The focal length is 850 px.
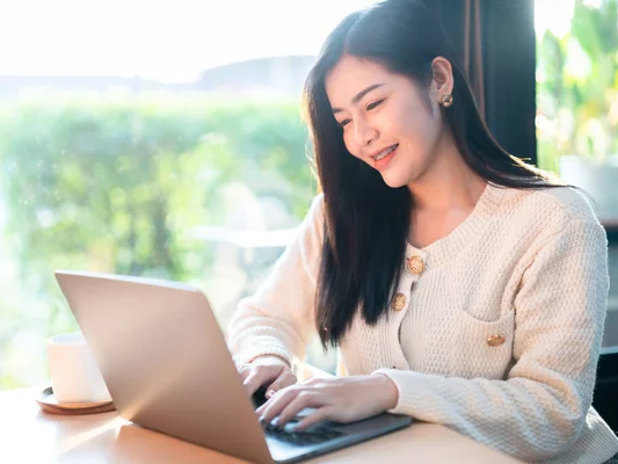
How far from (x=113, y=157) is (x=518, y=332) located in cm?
108

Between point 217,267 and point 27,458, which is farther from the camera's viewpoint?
point 217,267

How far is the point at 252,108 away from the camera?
218 centimetres

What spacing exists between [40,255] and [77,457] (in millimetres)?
949

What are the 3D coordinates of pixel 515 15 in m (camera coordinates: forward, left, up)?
(2.30, -0.56, 0.58)

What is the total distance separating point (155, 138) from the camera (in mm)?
2078

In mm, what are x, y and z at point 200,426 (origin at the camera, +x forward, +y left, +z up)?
(1119, 144, -257)

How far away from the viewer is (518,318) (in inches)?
56.7

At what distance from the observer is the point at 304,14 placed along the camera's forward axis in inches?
86.7

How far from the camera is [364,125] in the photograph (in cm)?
157

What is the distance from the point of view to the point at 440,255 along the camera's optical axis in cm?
155

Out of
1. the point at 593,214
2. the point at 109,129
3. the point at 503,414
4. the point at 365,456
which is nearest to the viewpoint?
the point at 365,456

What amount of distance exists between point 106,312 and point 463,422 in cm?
53

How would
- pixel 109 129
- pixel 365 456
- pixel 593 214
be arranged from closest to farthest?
pixel 365 456 < pixel 593 214 < pixel 109 129

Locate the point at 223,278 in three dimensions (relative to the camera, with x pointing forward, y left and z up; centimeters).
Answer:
(216, 22, -12)

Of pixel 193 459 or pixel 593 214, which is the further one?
pixel 593 214

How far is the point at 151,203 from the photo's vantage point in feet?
6.80

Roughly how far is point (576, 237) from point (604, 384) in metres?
1.26

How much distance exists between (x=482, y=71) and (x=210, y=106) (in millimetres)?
732

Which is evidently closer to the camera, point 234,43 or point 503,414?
point 503,414

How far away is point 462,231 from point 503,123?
2.83 feet

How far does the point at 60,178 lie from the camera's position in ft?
6.51

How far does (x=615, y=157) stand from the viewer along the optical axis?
8.69 feet
